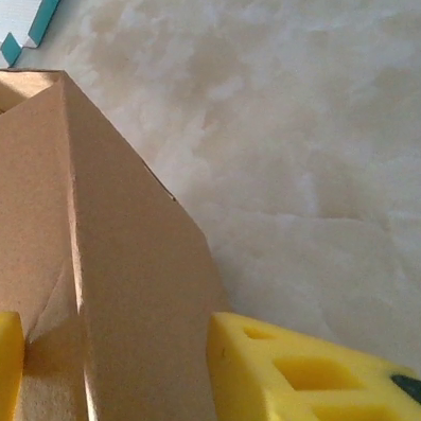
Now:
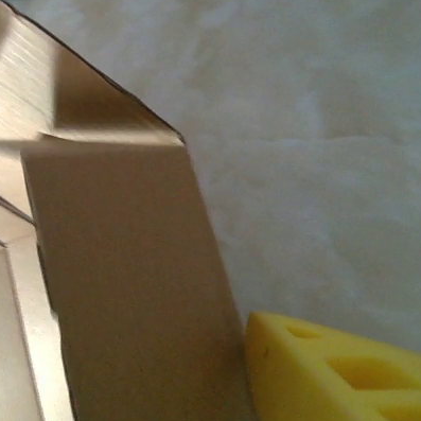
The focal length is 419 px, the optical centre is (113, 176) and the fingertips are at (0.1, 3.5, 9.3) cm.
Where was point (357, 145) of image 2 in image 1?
[349, 227]
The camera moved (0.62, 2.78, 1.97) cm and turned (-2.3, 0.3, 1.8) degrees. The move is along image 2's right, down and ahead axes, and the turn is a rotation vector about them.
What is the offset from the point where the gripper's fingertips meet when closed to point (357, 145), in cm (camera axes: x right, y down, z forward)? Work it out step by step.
Same point in image 1: (349, 227)
Lens distortion: small
With the camera's turn undone = (349, 227) rotated by (2.3, -0.3, -1.8) degrees = (346, 203)
Shift in y = 203 - 145 = 58 px
Pixels from centre = 203 - 176 = 27 px
Depth = (focal length * move down - pixels from centre * move ahead) / shift = (419 * 2.78 - 27 * 1.97) / 58 = (1164.82 - 53.19) / 58 = 1111.63 / 58 = 19.2 cm
Right of the camera: about 11.4 cm
Down from the camera: about -1.4 cm
From the fingertips = (right, down, depth) - fingertips = (11.4, -1.4, 19.2) - (0.1, 3.5, 9.3) = (11.3, -4.9, 9.9) cm
Between the fingers? no
